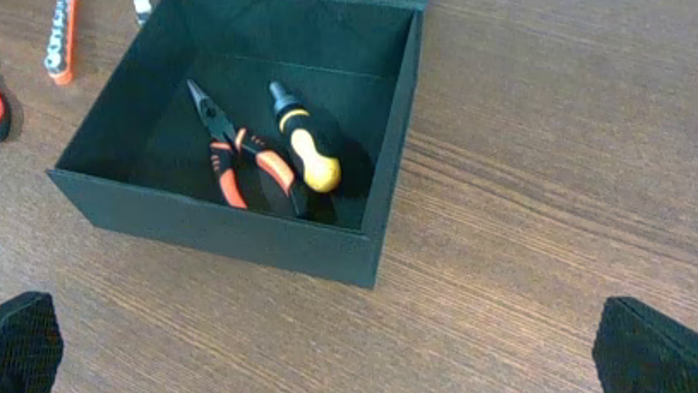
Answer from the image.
Prompt: Looking at the image, is the dark green box near x=294, y=11 situated on the gripper's left or right?
1. left 2. right
Response: 1.

Prompt: How much more must the gripper move forward for its fingers to be level with the dark green box near x=294, y=11?
1. 25.7 inches 2. 7.5 inches 3. 13.9 inches 4. 47.3 inches
Response: 3.

Prompt: Estimate the distance between the fingertips and the screwdriver near x=318, y=165.
1. 11.5 inches 2. 19.3 inches
Response: 1.

